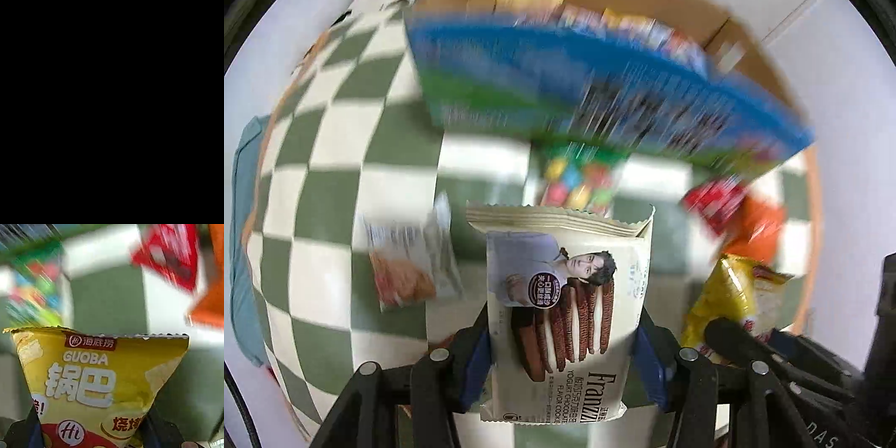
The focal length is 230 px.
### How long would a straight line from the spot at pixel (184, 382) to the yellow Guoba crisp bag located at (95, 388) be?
around 115 mm

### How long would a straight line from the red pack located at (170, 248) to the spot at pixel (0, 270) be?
around 209 mm

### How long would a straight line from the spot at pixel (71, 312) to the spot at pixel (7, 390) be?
around 118 mm

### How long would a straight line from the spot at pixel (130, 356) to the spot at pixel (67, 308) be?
around 149 mm

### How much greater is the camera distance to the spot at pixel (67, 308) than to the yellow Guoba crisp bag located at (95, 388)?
around 138 mm

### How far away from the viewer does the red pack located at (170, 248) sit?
around 180 mm

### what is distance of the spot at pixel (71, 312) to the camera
around 226 mm

